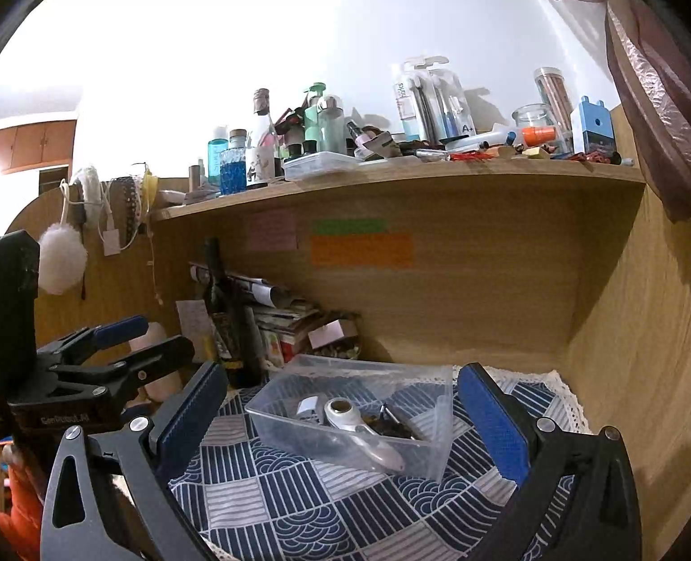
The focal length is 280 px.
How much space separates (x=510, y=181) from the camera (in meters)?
0.263

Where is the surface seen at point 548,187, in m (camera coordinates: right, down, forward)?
(0.287, -0.133, 0.298)

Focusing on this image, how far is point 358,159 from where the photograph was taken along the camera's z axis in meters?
0.287

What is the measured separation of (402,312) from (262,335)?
27.4 centimetres

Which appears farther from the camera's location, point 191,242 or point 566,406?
point 191,242

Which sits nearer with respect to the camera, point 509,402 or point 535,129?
point 509,402

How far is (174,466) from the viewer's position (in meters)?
0.058

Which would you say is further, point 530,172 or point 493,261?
point 493,261

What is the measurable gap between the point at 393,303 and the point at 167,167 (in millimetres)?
796

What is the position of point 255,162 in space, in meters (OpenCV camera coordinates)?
(-0.125, -0.167, 0.350)

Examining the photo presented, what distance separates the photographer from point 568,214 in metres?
0.346

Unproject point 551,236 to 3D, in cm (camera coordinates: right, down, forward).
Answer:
(34.9, -7.8, 37.0)

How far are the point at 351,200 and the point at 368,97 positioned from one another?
0.679ft

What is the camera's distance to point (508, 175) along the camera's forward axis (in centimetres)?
22.3

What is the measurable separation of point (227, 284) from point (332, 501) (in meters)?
0.385

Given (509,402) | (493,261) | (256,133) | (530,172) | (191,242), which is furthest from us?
(191,242)

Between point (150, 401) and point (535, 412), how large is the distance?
67.2 cm

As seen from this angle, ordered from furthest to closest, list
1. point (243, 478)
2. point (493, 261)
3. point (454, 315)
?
point (454, 315), point (493, 261), point (243, 478)

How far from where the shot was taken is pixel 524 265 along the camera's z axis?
40.3cm

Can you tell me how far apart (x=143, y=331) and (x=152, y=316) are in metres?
0.338

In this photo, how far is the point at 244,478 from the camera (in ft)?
0.882

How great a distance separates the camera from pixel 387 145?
9.56 inches

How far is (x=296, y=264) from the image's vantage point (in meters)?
0.585
